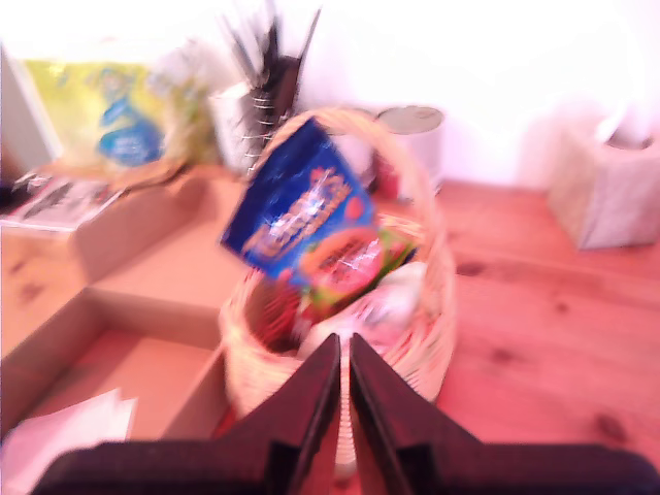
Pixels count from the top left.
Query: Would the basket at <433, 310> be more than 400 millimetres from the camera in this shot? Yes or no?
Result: no
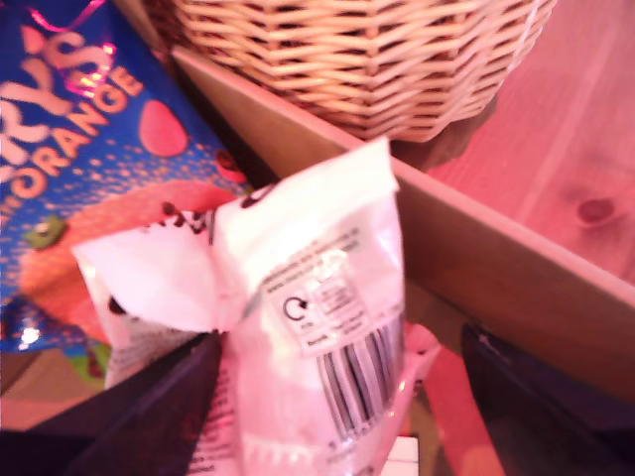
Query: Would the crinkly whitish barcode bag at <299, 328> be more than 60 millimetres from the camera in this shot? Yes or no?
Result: yes
